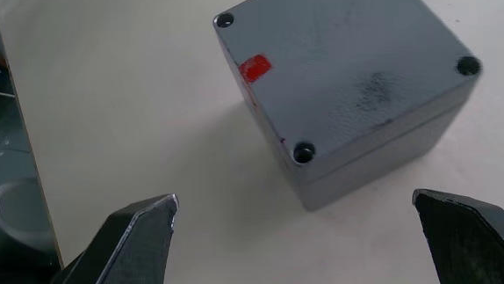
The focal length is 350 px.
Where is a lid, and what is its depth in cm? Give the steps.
Location: (342, 54)
Opposite edges: (255, 103), (430, 12)
Apparent size = √((430 - 255)² + (103 - 12)²) = 197 px
Physical size ≈ 6.6 cm
Depth = focal length · physical size / apparent size = 350 · 6.6 / 197 = 11.7 cm
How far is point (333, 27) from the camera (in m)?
0.120
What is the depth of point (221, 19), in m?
0.135
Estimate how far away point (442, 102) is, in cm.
10.9
